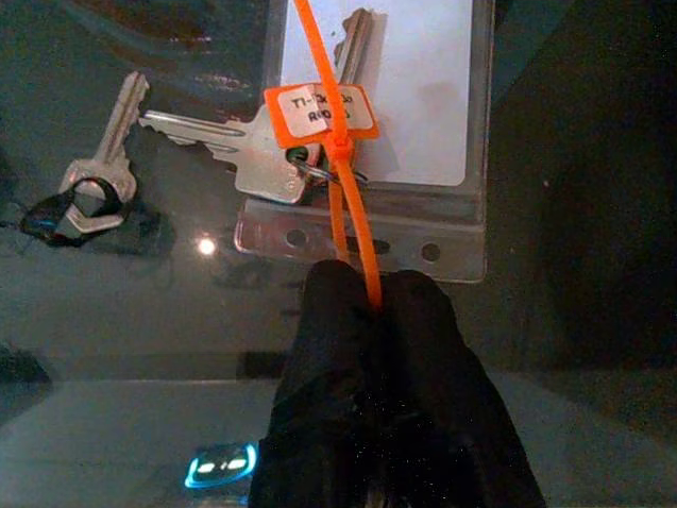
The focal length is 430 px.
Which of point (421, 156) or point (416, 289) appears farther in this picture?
point (421, 156)

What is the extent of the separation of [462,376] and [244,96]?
0.104 meters

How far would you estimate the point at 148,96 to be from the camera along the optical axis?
128 millimetres

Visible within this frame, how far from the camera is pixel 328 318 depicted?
73 mm

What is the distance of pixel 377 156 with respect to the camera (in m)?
0.123

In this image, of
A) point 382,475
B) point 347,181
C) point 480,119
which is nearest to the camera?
point 382,475

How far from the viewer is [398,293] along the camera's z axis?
0.082m

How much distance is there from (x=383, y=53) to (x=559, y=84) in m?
0.057

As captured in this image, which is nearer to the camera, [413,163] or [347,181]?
[347,181]

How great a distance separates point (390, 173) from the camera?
122 mm

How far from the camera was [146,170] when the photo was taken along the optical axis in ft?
0.435

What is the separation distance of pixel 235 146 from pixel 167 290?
0.160 feet

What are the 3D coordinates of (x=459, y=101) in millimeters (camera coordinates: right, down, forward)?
(34, -43, 121)

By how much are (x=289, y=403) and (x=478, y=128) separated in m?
0.094

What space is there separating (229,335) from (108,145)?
64 millimetres

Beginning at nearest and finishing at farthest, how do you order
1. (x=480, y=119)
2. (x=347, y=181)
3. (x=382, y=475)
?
(x=382, y=475)
(x=347, y=181)
(x=480, y=119)

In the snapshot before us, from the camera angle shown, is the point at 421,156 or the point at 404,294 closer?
the point at 404,294

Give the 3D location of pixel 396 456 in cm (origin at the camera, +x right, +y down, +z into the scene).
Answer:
(0.8, 2.9, 6.2)

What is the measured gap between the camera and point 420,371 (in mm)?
65

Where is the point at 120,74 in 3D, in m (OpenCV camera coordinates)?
(-0.066, -0.054, 0.129)

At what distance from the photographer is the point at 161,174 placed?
132mm

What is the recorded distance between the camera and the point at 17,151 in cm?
12.6

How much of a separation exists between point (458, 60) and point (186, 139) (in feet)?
0.263
